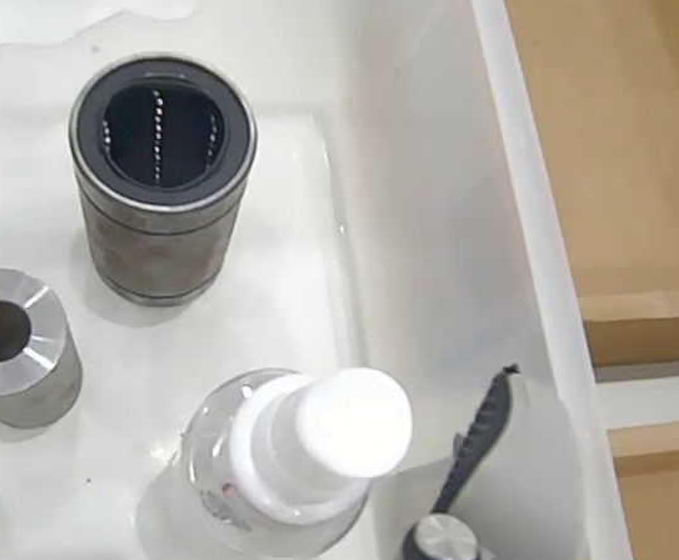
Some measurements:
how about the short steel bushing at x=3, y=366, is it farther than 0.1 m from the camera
Yep.

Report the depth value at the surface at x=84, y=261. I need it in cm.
21.6 cm.

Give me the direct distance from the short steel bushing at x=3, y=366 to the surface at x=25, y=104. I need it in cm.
12.7 cm.

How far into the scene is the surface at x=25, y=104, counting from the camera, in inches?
9.0 in.

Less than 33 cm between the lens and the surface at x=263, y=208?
Yep.

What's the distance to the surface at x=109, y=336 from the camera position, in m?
0.208 m.

